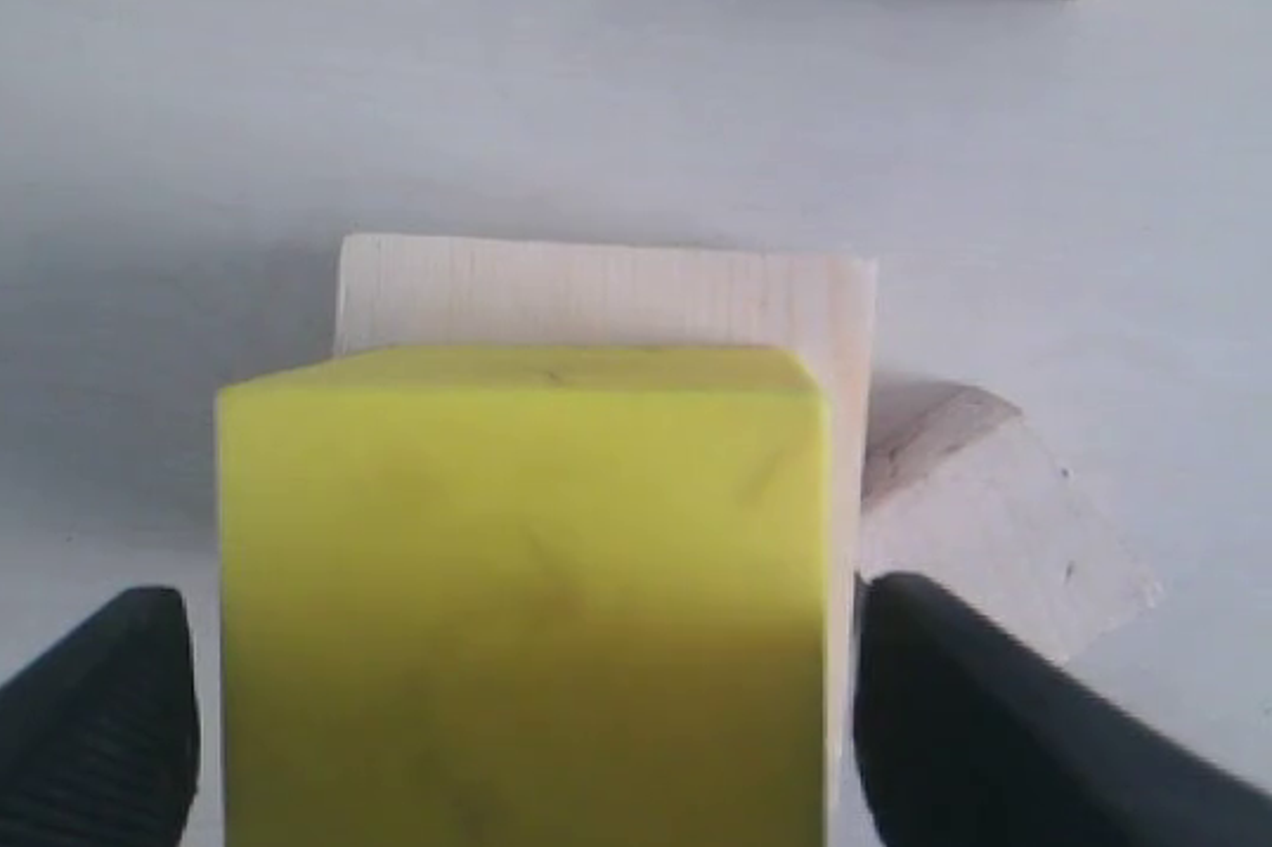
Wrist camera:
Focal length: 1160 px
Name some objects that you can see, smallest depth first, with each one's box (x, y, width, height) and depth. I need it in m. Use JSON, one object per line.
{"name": "wooden block", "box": [336, 234, 539, 547], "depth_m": 0.175}
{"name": "wooden block", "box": [858, 388, 303, 274], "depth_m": 0.201}

